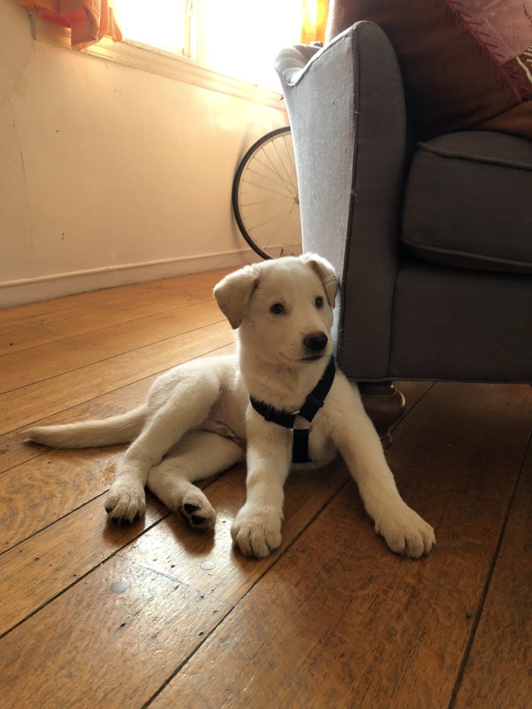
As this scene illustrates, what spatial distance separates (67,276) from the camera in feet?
9.43

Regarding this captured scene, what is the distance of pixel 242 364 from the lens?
125cm

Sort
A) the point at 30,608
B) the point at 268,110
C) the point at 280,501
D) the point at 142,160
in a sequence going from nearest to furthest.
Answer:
the point at 30,608 → the point at 280,501 → the point at 142,160 → the point at 268,110

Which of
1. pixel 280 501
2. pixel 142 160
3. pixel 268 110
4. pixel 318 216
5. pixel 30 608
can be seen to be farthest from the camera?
pixel 268 110

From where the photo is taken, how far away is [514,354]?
1197 millimetres

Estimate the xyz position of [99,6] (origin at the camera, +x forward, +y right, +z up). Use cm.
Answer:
(247, -79, 166)

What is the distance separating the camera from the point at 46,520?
41.4 inches

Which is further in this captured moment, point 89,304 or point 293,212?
point 293,212

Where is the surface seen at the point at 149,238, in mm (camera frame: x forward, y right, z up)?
(3338, -748, 746)

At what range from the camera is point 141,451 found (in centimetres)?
120

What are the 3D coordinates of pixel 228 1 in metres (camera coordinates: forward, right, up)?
(3.78, -0.27, 2.57)

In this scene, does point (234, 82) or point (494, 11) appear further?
point (234, 82)

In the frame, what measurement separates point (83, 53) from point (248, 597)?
286 cm

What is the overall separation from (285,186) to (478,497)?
365cm

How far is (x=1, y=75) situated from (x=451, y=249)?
230 cm

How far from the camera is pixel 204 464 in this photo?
125 centimetres

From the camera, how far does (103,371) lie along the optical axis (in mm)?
1870

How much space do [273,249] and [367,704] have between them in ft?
13.2

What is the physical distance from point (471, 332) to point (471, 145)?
40cm

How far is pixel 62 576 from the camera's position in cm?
90

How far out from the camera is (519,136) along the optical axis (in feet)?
3.64

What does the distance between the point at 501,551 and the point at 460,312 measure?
0.51 metres
